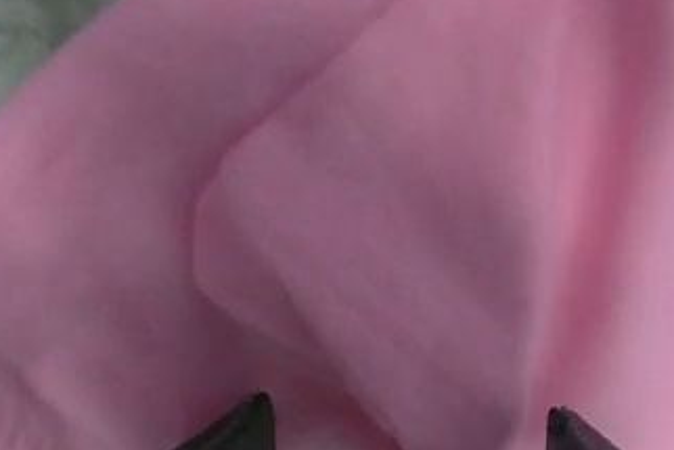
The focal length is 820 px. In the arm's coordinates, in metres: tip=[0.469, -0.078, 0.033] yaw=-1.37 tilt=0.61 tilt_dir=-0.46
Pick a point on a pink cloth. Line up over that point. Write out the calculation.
Pink cloth: pixel (474, 137)
Spot straight below the gripper: (382, 388)
Offset right in the image ≈ 0.018 m
Offset up in the image ≈ 0.047 m
Image right, in the arm's axes = (cos(yaw), sin(yaw)) = (cos(-1.37), sin(-1.37)) = (0.199, -0.980)
Image up, in the arm's axes = (-sin(yaw), cos(yaw)) = (0.980, 0.199)
Move = offset right · image right + offset up · image up = 0.018 · (0.199, -0.980) + 0.047 · (0.980, 0.199) = (0.050, -0.008) m
New position = tip + move = (0.469, -0.078) + (0.050, -0.008) = (0.519, -0.086) m
Length of the move = √(0.050² + (-0.008)²) = 0.051 m
Already lined up (within 0.02 m)? 0.051 ≥ 0.02, so no
